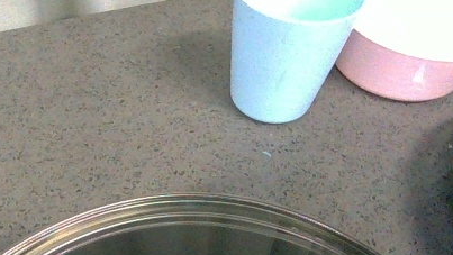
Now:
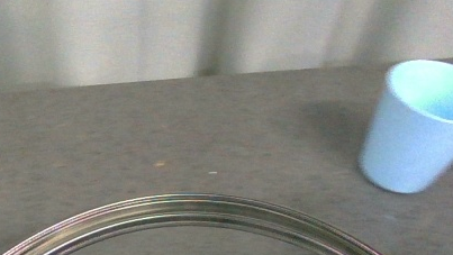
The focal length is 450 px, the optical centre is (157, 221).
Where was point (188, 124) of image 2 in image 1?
[27, 79]
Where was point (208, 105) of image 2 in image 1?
[53, 54]
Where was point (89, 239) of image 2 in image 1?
moved
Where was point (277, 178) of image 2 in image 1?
[134, 127]
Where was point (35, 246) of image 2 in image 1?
moved
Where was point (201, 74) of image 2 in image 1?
[52, 20]
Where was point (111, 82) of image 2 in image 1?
out of view
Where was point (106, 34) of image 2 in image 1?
out of view
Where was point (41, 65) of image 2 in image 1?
out of view
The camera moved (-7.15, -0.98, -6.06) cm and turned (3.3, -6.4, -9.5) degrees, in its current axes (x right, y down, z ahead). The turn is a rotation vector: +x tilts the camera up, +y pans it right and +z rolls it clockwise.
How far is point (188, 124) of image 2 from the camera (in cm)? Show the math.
In image 1: (27, 79)
Lens distortion: small
Without the rotation = (27, 79) rotated by (-3.3, 6.4, 9.5) degrees = (103, 95)
Disparity in x = 103 − 188 = -85 px
Pixels from centre = 103 − 157 = -54 px
Depth = (focal length × move right − pixels from centre × move ahead) / disparity = (450 × (-7.15) − (-54) × (-6.06)) / (-85) = (-3217.5 − 327.24) / (-85) = -3544.74 / (-85) = 41.7 cm
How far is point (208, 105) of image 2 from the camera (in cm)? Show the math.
In image 1: (53, 54)
Lens distortion: small
Without the rotation = (53, 54) rotated by (-3.3, 6.4, 9.5) degrees = (132, 75)
Disparity in x = 132 − 208 = -76 px
Pixels from centre = 132 − 157 = -25 px
Depth = (focal length × move right − pixels from centre × move ahead) / disparity = (450 × (-7.15) − (-25) × (-6.06)) / (-76) = (-3217.5 − 151.5) / (-76) = -3369 / (-76) = 44.3 cm
